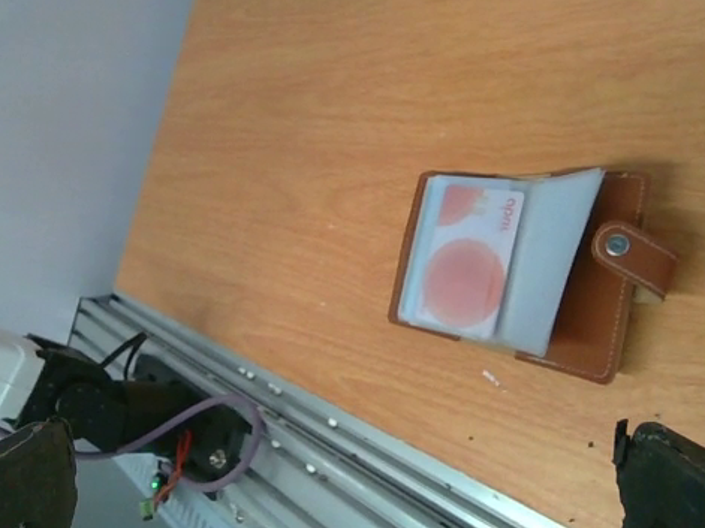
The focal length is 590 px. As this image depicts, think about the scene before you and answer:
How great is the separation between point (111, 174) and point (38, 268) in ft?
0.497

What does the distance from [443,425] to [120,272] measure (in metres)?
0.504

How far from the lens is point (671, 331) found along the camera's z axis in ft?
0.909

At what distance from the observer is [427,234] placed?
373 millimetres

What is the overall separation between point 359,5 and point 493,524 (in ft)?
1.310

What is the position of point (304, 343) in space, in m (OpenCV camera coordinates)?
(-0.037, 0.061, 0.456)

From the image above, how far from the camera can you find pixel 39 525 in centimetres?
8.5

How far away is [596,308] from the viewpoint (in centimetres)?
28.2

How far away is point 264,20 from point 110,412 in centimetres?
40.0

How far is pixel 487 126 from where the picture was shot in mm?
372

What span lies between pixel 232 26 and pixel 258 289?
12.35 inches

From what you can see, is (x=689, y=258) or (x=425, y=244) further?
(x=425, y=244)

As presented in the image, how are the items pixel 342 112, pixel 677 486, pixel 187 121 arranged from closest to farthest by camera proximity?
pixel 677 486, pixel 342 112, pixel 187 121

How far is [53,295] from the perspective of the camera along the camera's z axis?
754 mm

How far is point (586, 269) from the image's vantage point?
0.942 feet

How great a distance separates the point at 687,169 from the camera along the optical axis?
28.4 cm

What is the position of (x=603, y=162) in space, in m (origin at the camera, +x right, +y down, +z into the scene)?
(0.134, -0.054, 0.314)

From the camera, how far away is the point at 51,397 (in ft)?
1.432

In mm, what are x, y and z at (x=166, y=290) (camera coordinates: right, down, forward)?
(-198, 29, 625)

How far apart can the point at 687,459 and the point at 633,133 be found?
0.267 m

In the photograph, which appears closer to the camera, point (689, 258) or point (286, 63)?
point (689, 258)

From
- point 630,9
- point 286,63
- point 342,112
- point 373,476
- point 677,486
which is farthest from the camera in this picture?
point 286,63

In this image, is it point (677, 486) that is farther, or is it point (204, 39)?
point (204, 39)
